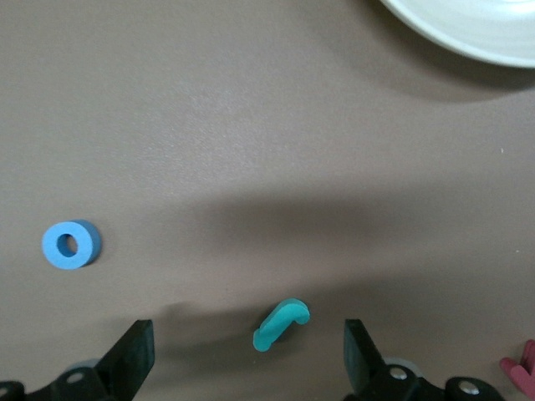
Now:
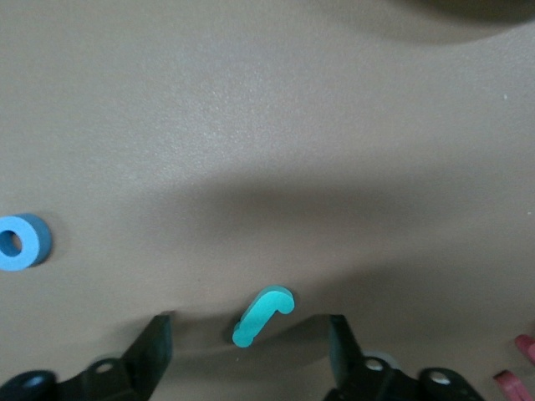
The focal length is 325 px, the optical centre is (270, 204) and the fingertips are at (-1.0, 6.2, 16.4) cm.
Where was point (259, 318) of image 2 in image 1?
[277, 327]
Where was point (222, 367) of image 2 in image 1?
[241, 368]
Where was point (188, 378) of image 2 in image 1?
[208, 376]
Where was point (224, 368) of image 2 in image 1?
[242, 369]
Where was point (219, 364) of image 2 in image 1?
[238, 366]
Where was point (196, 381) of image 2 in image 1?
[215, 379]
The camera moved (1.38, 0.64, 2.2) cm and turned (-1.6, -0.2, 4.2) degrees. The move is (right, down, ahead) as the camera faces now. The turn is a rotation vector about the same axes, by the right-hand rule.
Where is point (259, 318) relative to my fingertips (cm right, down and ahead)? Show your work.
In image 1: (277, 327)
Lens distortion: small
Without the rotation = (277, 327) rotated by (1.6, 0.2, -4.2) degrees = (287, 316)
Disparity in x = 287 - 259 = 28 px
Pixels from centre = 287 - 270 = 17 px
Depth = (focal length × move right - pixels from centre × move ahead) / disparity = (325 × 1.38 - 17 × 2.2) / 28 = (448.5 - 37.4) / 28 = 411.1 / 28 = 14.7 cm
Right of the camera = (x - centre x) × depth / focal length = (259 - 270) × 14.7 / 325 = -0.5 cm
Down from the camera = (y - centre y) × depth / focal length = (318 - 204) × 14.7 / 325 = 5.2 cm
From the fingertips = (right, down, depth) - fingertips = (-0.5, 5.2, 14.7) - (-1.0, 6.2, 16.4) = (0.5, -1.0, -1.7) cm
Would closing now pinch that exact spot? maybe
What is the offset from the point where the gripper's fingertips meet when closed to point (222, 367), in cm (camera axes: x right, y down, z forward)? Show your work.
In image 1: (241, 368)
Lens distortion: small
Without the rotation = (241, 368) rotated by (1.6, 0.2, -4.2) degrees = (254, 358)
Disparity in x = 254 - 222 = 32 px
Pixels from centre = 254 - 270 = -16 px
Depth = (focal length × move right - pixels from centre × move ahead) / disparity = (325 × 1.38 - (-16) × 2.2) / 32 = (448.5 - (-35.2)) / 32 = 483.7 / 32 = 15.1 cm
Right of the camera = (x - centre x) × depth / focal length = (222 - 270) × 15.1 / 325 = -2.2 cm
Down from the camera = (y - centre y) × depth / focal length = (367 - 204) × 15.1 / 325 = 7.6 cm
From the fingertips = (right, down, depth) - fingertips = (-2.2, 7.6, 15.1) - (-1.0, 6.2, 16.4) = (-1.2, 1.4, -1.3) cm
Would closing now pinch that exact spot? maybe
